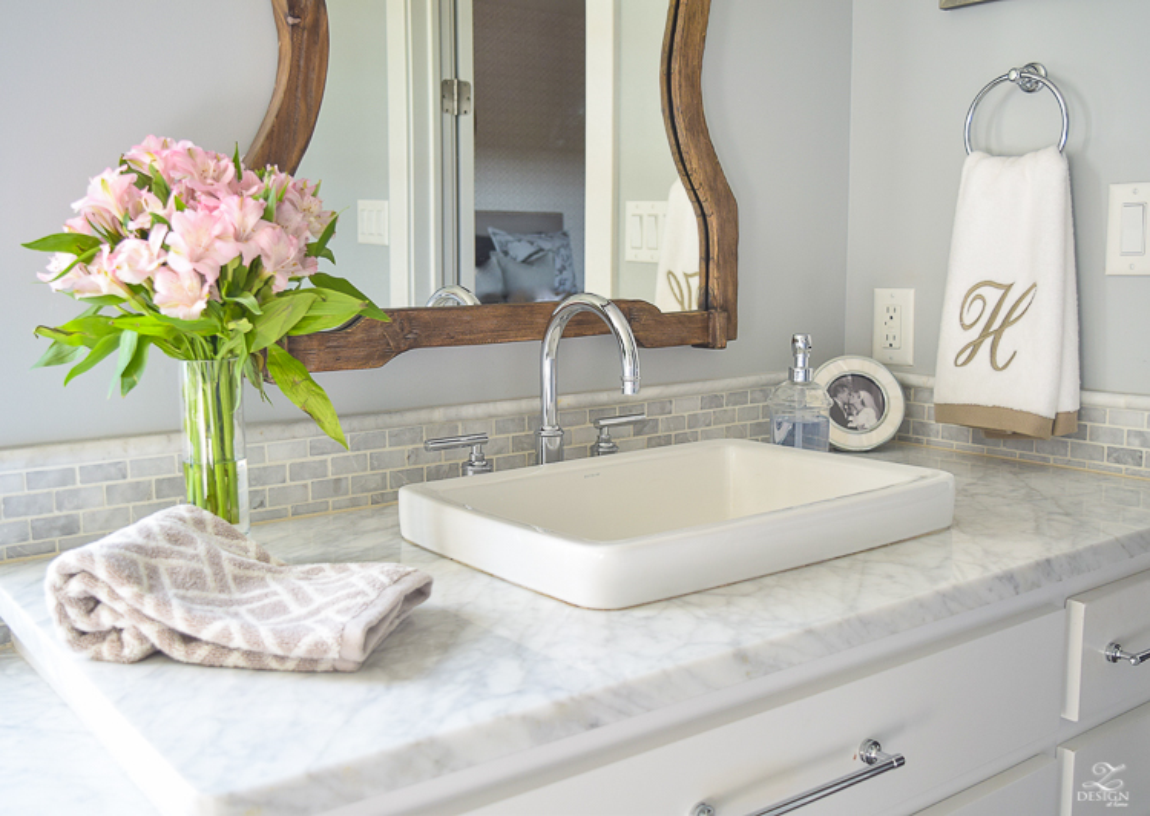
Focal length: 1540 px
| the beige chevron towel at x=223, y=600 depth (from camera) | 151 cm |
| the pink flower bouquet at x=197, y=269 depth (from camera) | 160 cm |
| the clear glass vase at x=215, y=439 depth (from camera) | 172 cm |
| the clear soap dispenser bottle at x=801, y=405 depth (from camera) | 227 cm |
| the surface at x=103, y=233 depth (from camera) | 165 cm |
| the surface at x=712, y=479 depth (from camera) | 216 cm |
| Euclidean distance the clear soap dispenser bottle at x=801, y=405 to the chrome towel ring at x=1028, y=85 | 58 cm |
